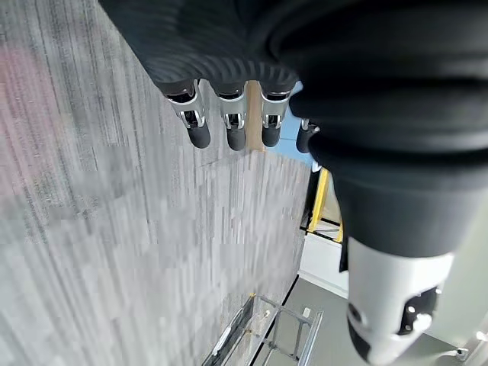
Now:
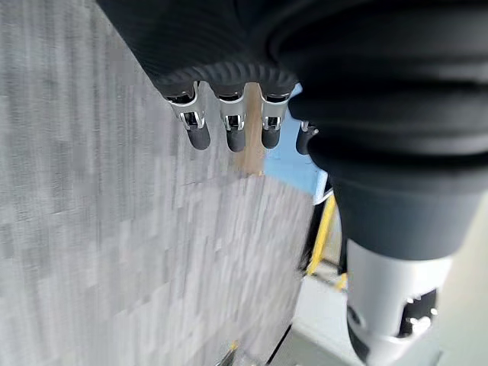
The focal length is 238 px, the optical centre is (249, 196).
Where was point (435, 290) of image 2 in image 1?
on the gripper
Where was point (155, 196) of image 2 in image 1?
[182, 177]
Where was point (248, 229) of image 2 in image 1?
[255, 196]
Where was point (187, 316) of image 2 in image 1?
[214, 271]
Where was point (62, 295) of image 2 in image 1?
[127, 259]
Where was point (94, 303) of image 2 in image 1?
[148, 264]
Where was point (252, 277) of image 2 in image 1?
[262, 236]
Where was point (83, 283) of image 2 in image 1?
[140, 249]
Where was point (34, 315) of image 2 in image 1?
[111, 275]
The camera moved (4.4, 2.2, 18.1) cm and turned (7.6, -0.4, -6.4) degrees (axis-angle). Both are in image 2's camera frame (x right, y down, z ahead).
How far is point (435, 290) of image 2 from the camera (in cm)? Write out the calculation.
Match in image 1: it moves with the camera, so can't triangulate
Estimated depth ≈ 6.2 cm
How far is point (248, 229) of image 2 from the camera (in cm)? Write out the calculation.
Match in image 1: (255, 196)
Lens distortion: small
Corrected for the turn = (255, 196) rotated by (-7.6, 0.4, 6.4) degrees = (255, 228)
Shift in x = 255 - 248 = 7 px, too small to triangulate
Estimated depth ≈ 135.3 cm
